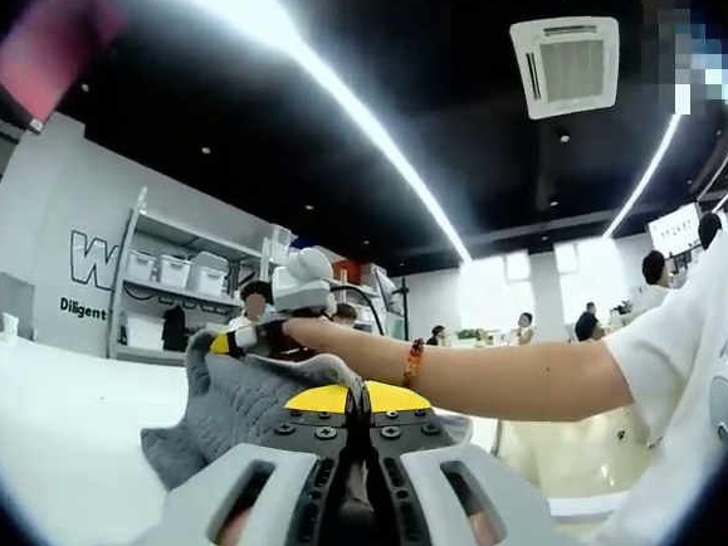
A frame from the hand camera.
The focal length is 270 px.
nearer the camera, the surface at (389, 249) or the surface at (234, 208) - the surface at (234, 208)
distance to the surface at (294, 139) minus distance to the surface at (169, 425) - 2.07 m
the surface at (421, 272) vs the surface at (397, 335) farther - the surface at (421, 272)
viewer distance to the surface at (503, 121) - 2.11 m
